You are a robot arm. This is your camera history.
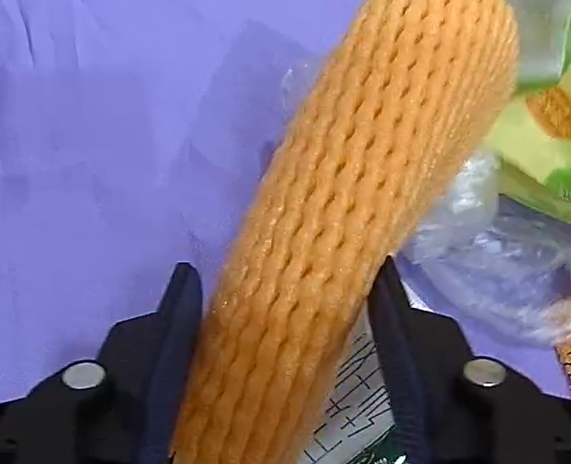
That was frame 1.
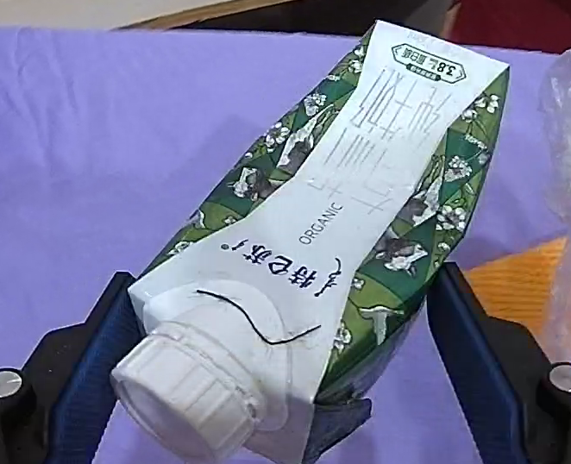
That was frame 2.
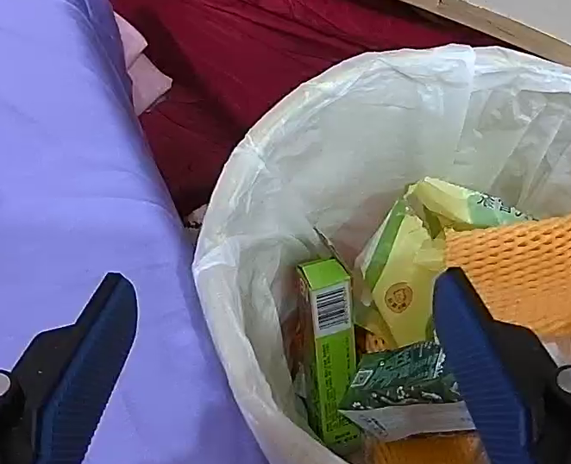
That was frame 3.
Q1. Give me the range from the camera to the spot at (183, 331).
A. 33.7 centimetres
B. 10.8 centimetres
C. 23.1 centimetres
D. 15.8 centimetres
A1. C.

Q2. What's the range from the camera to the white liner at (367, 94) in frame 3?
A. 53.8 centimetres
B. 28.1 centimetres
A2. B.

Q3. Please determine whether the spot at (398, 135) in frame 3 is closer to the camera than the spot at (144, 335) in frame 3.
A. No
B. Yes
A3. A.

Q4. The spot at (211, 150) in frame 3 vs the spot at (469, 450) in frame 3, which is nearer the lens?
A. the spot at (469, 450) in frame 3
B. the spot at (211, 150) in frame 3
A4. A.

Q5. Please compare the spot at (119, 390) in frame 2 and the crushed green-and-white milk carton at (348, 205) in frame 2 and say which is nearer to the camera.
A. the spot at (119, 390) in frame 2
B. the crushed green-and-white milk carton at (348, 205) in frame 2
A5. A.

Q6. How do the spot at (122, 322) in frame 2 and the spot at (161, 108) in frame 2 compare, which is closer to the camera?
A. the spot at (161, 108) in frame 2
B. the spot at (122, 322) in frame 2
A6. B.

